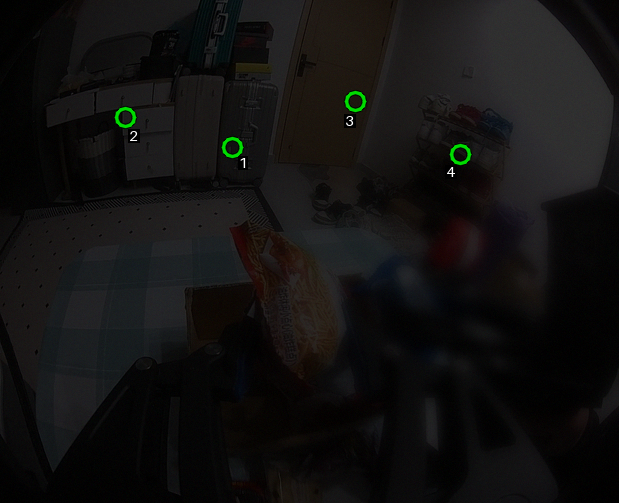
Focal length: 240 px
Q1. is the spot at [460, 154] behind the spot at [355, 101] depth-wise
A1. No.

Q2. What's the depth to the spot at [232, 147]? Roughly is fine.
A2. 5 feet.

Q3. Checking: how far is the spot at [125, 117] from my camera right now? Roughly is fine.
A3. 4 feet.

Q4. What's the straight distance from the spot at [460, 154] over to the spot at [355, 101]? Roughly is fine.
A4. 4 feet.

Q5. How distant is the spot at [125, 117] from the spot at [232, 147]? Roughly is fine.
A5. 3 feet.

